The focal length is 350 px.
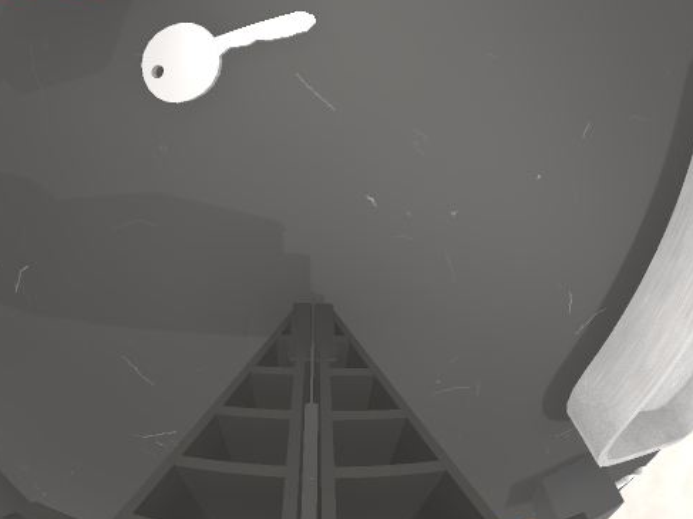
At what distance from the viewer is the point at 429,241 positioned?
0.374ft

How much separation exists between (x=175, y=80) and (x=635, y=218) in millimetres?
185

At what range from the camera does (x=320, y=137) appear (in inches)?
3.77

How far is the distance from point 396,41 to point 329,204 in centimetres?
5.3

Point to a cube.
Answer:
(577,494)

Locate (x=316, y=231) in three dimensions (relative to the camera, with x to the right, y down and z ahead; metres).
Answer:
(-0.009, -0.009, 0.108)

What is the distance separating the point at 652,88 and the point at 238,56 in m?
0.161

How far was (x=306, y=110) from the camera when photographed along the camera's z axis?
0.092 meters

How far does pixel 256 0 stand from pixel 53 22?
0.071 m

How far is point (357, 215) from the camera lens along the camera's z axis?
10.8 centimetres

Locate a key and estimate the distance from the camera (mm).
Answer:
[204, 53], 78 mm

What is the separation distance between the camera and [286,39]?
0.269 ft

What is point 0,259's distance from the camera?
0.319 ft

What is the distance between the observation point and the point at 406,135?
9.8 cm

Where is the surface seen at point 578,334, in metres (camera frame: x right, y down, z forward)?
(0.117, 0.037, 0.145)

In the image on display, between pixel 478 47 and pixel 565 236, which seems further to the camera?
pixel 565 236

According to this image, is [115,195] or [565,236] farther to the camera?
[565,236]

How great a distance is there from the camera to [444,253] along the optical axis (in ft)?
0.383
